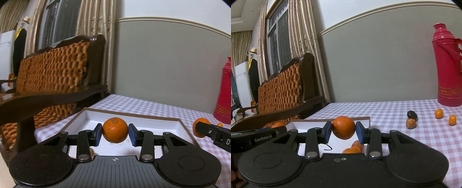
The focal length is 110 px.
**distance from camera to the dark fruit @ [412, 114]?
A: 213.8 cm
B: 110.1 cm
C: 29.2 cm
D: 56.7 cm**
C

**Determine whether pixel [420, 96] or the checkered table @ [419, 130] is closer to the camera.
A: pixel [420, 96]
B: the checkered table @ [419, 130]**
B

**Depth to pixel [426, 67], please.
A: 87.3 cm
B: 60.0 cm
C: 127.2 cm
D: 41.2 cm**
D

